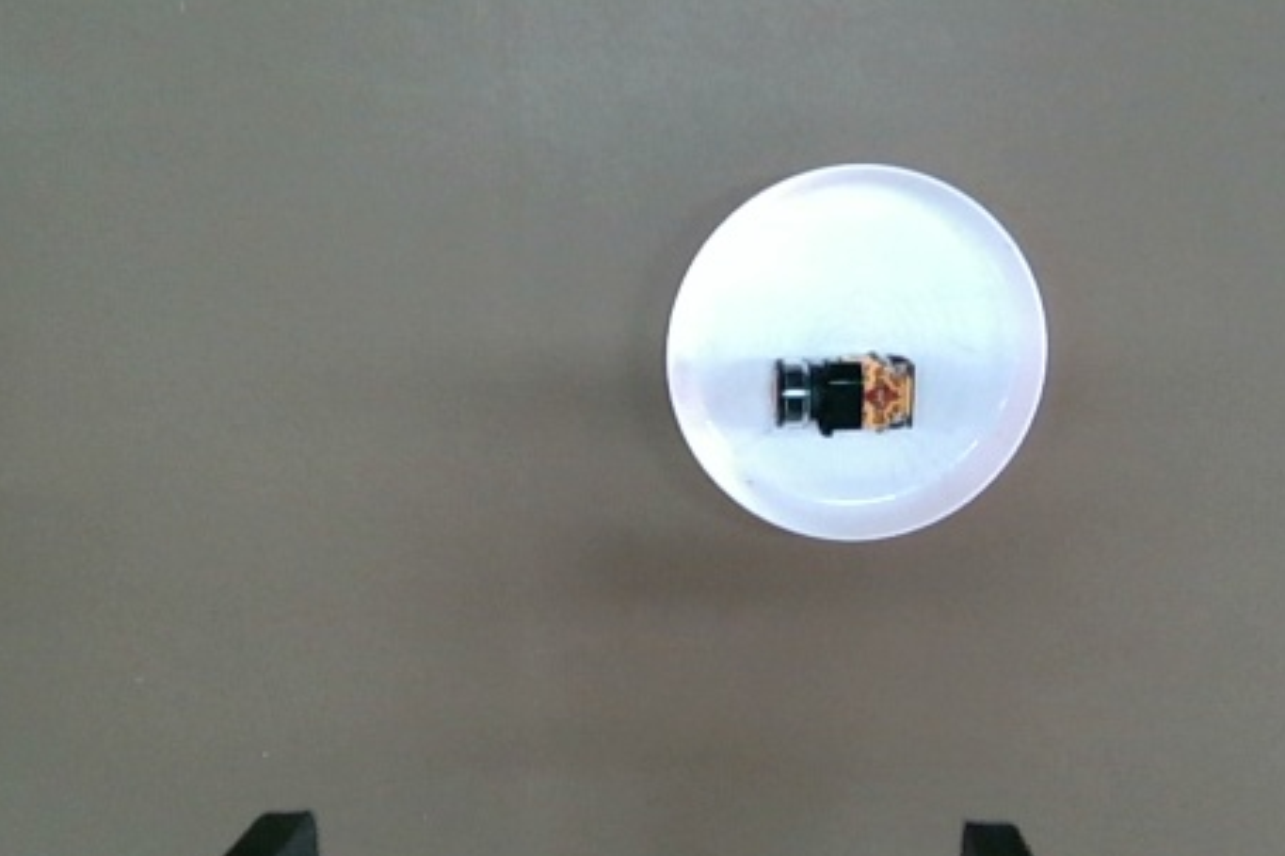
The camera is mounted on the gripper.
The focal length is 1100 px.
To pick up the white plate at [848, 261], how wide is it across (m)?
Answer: 0.186m
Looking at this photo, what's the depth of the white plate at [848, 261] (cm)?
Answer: 53.9cm
